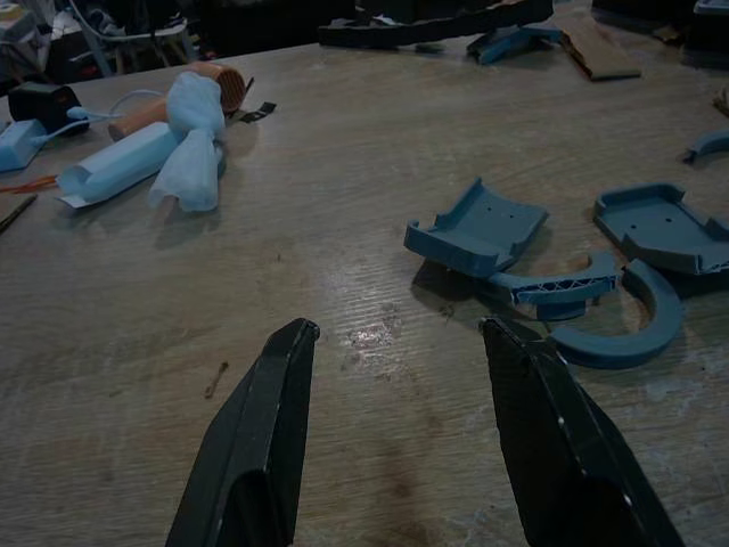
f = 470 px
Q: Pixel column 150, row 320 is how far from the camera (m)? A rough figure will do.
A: It's about 0.24 metres away.
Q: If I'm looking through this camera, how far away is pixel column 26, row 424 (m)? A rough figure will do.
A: Somewhere near 0.20 metres.
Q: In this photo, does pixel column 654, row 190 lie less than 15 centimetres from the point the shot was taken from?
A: No
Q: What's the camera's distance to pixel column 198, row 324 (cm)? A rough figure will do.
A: About 24 centimetres.
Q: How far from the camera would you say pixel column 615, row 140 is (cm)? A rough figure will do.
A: Close to 32 centimetres.
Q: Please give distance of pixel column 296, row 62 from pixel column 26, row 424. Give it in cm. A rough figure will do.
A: Looks like 45 centimetres.
